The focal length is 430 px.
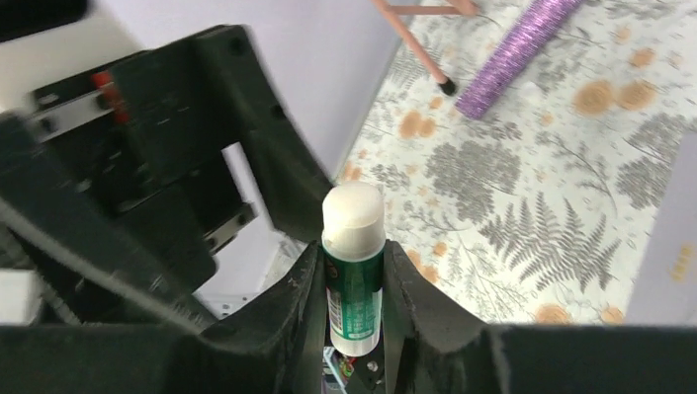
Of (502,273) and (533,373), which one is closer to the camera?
(533,373)

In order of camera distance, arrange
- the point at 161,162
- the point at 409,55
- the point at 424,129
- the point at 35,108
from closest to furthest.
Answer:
the point at 35,108, the point at 161,162, the point at 424,129, the point at 409,55

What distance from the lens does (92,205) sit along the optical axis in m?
0.138

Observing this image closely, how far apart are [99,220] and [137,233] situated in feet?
0.122

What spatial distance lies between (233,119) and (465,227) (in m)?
0.407

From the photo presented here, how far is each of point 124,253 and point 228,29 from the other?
3.91 inches

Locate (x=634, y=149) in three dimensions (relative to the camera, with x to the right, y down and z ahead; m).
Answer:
(0.270, -0.045, 0.395)

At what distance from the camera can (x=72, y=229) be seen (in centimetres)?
13.2

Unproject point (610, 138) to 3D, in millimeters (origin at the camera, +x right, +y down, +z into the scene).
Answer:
(259, -58, 415)

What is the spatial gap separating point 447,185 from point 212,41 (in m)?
0.447

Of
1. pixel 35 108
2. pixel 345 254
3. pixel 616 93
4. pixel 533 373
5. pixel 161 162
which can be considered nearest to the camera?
pixel 533 373

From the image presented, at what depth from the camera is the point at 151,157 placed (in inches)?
6.74

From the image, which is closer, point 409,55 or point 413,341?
point 413,341

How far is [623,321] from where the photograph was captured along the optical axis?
0.368 m

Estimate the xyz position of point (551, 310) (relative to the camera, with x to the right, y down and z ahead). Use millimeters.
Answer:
(204, 114, 423)

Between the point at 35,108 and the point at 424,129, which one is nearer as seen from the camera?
the point at 35,108

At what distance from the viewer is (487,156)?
1.748 ft

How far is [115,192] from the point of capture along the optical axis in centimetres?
17.1

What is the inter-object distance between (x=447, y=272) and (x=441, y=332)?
487 millimetres

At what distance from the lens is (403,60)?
0.725m

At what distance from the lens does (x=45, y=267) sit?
144 mm

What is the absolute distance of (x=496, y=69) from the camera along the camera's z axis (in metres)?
0.513

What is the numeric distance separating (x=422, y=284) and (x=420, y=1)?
75.0 cm
